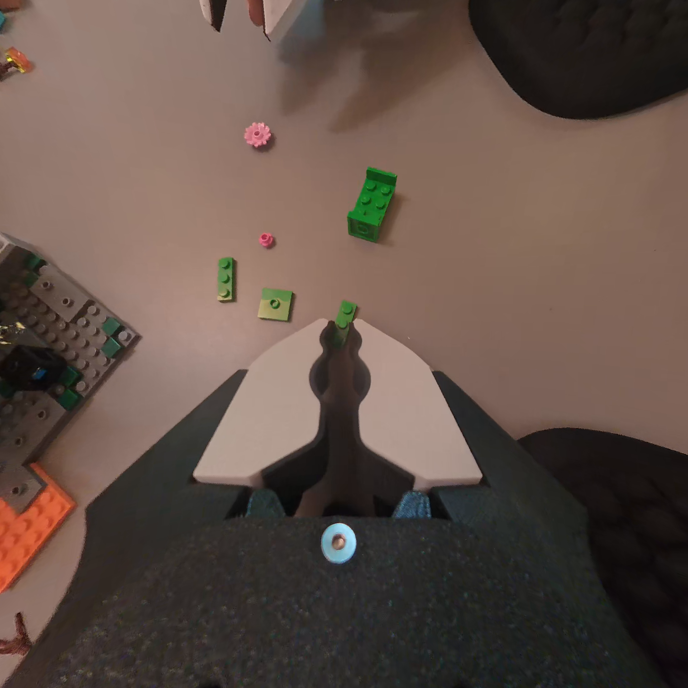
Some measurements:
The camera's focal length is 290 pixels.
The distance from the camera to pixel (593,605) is 46mm.
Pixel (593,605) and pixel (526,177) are 179mm apart.
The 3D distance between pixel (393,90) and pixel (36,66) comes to 238mm.
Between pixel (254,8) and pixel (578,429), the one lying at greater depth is pixel (254,8).
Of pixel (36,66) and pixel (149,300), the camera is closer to pixel (149,300).
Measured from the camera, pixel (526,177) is 154mm away.
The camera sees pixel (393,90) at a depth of 170mm.
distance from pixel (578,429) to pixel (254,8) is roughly 267mm
